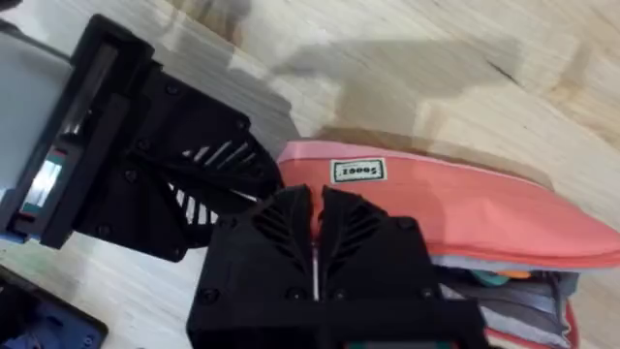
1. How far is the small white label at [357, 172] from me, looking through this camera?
Depth: 22.2 cm.
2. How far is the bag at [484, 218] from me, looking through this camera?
Depth: 21.1 cm.
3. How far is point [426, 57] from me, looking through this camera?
Depth: 26.1 cm.
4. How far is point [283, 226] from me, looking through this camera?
Depth: 16.7 cm.
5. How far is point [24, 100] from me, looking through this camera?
Depth: 13.2 cm.
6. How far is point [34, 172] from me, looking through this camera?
Depth: 14.3 cm.
